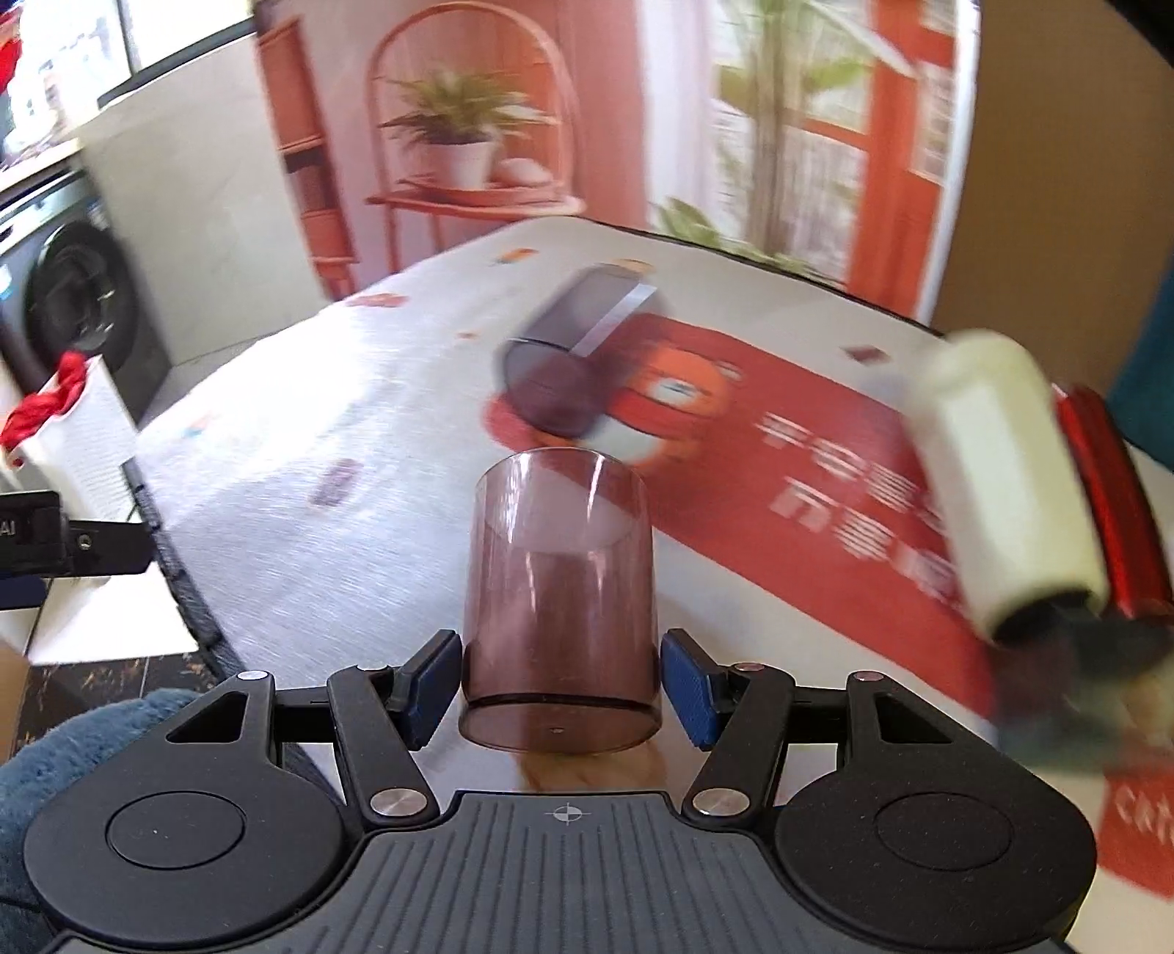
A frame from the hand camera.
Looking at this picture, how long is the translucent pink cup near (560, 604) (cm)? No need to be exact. 8 centimetres
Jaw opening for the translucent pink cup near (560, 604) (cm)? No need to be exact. 5 centimetres
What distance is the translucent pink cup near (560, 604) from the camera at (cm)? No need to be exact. 13 centimetres
